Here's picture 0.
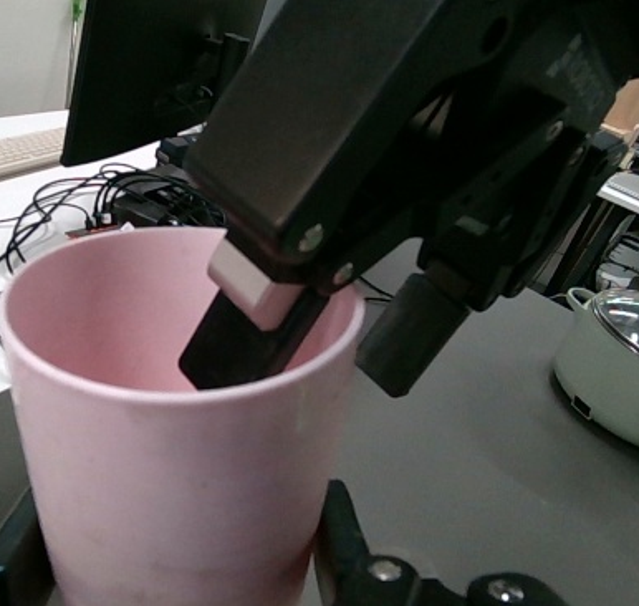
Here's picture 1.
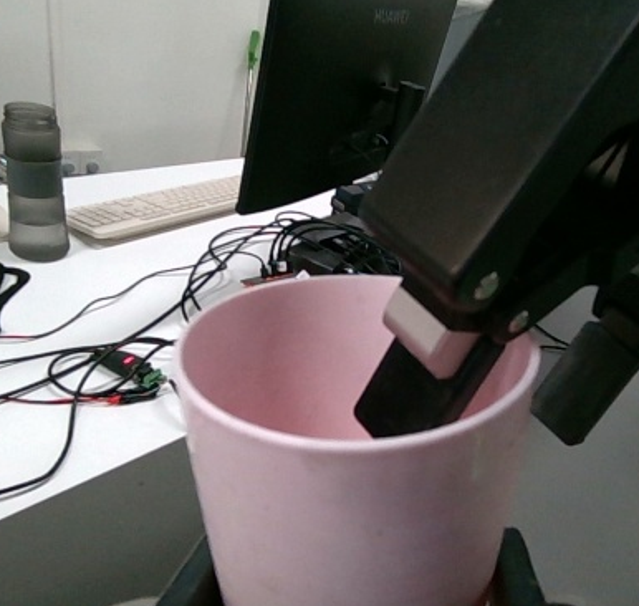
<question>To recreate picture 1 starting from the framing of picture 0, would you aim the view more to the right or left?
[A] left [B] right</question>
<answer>[A] left</answer>
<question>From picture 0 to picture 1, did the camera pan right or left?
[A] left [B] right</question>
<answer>[A] left</answer>
